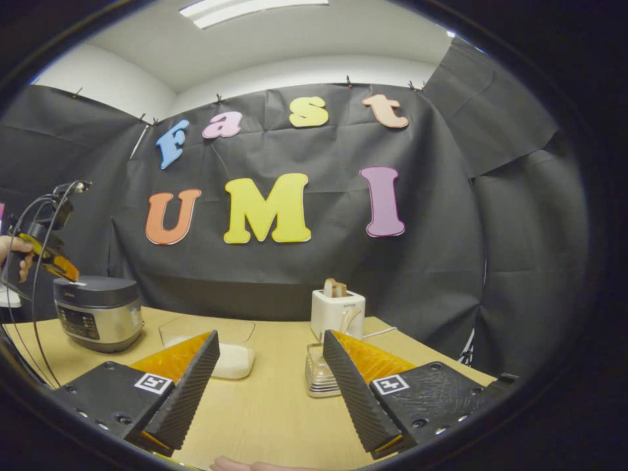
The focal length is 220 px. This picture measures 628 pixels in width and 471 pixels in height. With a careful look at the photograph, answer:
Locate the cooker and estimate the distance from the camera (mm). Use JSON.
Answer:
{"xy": [99, 313], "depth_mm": 241}

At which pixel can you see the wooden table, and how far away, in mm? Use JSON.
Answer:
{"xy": [260, 411], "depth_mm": 210}

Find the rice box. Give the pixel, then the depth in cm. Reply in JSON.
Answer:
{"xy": [233, 356], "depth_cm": 34.0}

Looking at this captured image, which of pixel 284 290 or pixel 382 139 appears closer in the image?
pixel 284 290

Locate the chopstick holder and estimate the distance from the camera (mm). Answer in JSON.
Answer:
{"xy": [320, 377], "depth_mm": 268}

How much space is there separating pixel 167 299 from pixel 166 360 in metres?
0.936

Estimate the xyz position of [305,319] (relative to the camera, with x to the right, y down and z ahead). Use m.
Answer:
(-0.020, 0.356, 0.758)

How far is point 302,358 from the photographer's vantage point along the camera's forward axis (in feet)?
1.432

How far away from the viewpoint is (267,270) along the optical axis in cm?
77.4

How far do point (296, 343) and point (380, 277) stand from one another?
0.415 metres

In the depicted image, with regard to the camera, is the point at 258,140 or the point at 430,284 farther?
the point at 258,140

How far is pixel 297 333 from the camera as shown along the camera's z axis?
0.633m

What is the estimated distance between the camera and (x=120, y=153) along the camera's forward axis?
32.27 inches

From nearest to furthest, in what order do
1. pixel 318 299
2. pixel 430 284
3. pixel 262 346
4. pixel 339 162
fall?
pixel 262 346
pixel 318 299
pixel 430 284
pixel 339 162

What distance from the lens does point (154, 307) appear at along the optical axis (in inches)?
30.10

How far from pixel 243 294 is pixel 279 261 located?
0.199 m

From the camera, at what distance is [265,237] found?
80.0cm

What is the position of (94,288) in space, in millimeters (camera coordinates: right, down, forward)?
(-449, 114, 255)

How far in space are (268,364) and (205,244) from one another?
2.011 ft

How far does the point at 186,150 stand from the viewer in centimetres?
94.8

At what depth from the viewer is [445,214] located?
0.764 m
